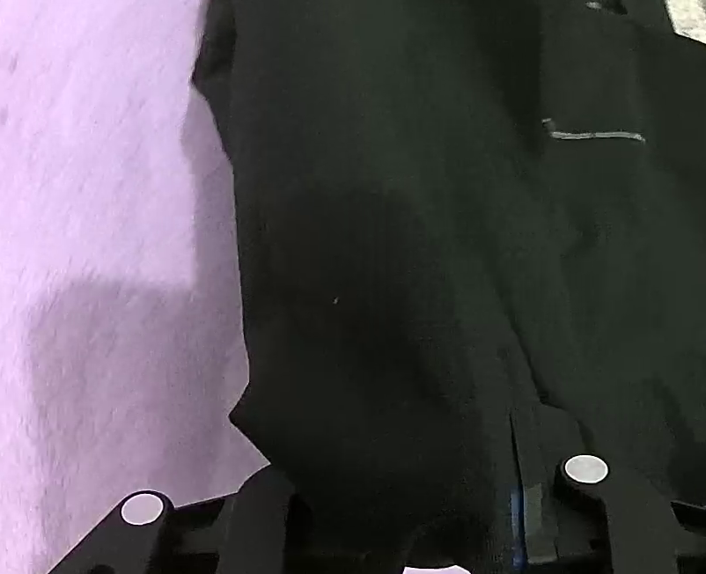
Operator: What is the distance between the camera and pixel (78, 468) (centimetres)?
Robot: Approx. 19 centimetres.
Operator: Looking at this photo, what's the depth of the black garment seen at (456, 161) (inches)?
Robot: Approx. 10 inches.
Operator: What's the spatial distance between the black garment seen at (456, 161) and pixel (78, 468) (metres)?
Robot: Approx. 0.22 metres.
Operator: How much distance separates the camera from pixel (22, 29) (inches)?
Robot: Approx. 8 inches.
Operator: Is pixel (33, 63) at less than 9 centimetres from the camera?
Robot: No.
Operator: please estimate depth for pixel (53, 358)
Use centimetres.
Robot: Approx. 19 centimetres.
